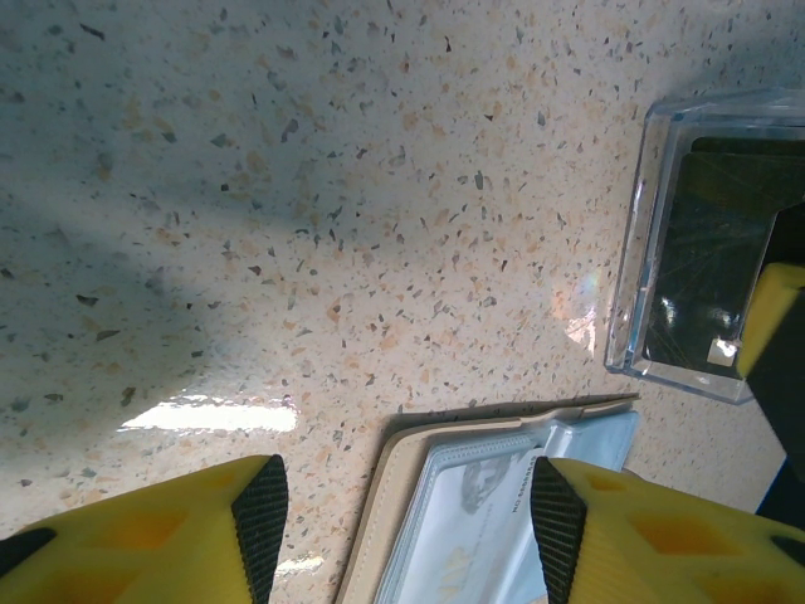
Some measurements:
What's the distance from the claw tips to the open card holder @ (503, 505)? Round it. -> 10 centimeters.
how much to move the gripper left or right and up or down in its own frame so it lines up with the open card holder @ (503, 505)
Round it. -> Right: 3 centimeters and down: 7 centimeters.
